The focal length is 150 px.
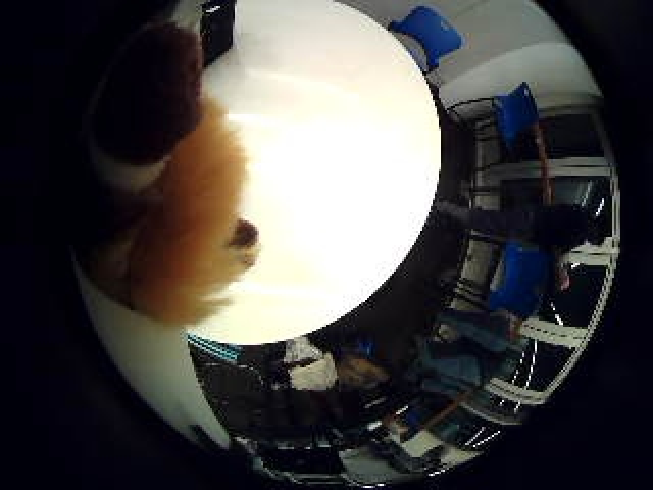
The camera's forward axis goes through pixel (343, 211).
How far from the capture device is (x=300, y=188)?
0.254 m

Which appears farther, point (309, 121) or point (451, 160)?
point (451, 160)

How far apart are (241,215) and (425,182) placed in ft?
1.323

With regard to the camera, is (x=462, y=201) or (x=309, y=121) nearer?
(x=309, y=121)

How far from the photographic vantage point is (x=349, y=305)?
29.0cm

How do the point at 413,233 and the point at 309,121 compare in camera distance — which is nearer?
the point at 309,121

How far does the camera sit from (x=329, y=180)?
0.891 feet

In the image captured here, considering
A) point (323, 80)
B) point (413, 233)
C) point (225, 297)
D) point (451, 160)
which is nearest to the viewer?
point (225, 297)

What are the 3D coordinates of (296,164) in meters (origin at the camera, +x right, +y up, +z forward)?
(-0.082, 0.076, 0.251)

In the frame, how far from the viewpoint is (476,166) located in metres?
1.855

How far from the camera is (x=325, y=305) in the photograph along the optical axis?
27.1cm

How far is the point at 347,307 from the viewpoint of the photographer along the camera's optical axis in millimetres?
288

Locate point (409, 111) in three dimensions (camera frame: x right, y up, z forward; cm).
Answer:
(16.6, 25.2, 33.7)

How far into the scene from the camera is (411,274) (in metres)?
1.303

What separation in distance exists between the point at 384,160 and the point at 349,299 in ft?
0.986

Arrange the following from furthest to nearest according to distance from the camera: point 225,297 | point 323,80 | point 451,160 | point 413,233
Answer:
1. point 451,160
2. point 413,233
3. point 323,80
4. point 225,297

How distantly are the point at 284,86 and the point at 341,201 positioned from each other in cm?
25.3

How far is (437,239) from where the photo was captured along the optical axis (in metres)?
1.450

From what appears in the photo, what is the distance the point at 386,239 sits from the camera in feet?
1.040

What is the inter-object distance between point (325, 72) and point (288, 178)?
250 millimetres

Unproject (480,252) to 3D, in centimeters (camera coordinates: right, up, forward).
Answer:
(185.3, -59.7, 159.5)

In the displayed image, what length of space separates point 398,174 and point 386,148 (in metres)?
0.064

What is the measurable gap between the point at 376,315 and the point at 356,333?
0.796 ft
